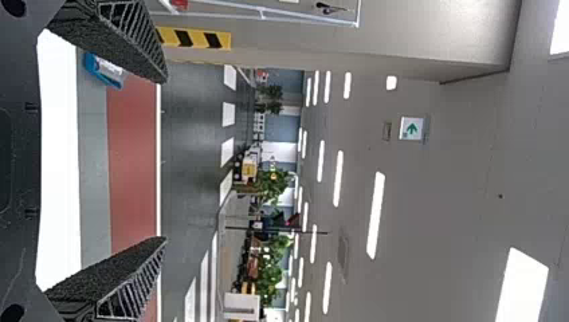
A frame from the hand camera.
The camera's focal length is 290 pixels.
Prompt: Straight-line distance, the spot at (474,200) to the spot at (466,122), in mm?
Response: 639 millimeters

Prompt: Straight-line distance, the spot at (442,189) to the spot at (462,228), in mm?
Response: 426 millimeters

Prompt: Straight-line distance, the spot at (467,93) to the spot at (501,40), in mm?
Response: 508 millimeters

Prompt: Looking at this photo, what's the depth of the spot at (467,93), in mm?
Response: 2372 millimeters

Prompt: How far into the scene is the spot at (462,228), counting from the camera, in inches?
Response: 91.8 inches

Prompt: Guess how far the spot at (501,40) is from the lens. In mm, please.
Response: 1934 millimeters

